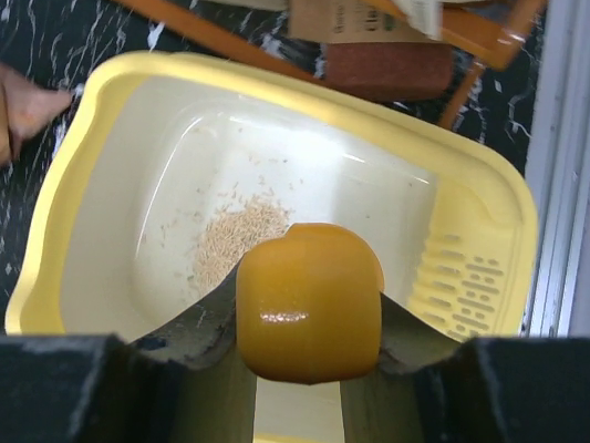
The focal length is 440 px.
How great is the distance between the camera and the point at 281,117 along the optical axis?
0.41m

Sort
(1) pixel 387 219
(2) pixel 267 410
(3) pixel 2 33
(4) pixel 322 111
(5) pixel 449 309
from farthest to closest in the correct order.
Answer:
(3) pixel 2 33 → (1) pixel 387 219 → (2) pixel 267 410 → (5) pixel 449 309 → (4) pixel 322 111

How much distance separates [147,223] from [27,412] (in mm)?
425

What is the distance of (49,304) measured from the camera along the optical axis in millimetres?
327

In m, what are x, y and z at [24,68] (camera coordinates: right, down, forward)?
(-0.292, -0.166, 0.467)

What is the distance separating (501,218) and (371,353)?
26.8cm

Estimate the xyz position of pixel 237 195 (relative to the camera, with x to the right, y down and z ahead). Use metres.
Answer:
(-0.056, -0.026, 0.427)

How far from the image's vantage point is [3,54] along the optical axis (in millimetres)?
470

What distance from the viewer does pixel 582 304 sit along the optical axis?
0.40 metres

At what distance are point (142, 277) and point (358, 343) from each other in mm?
400

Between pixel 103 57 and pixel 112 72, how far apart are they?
208 millimetres

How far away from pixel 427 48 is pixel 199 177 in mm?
241

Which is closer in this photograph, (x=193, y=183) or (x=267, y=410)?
(x=267, y=410)

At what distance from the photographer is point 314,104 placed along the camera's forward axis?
0.28 m

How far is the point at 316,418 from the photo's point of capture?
34.0 centimetres

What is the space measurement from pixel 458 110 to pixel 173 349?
0.35m

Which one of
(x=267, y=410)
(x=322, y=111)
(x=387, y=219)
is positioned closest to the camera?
(x=322, y=111)

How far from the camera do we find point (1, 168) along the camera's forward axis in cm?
46.7

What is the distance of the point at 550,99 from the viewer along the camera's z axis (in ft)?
1.32

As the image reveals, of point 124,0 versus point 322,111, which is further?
point 124,0

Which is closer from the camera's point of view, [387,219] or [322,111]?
[322,111]

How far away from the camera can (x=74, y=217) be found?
1.089ft

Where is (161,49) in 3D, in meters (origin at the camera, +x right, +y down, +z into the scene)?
(-0.139, -0.179, 0.447)
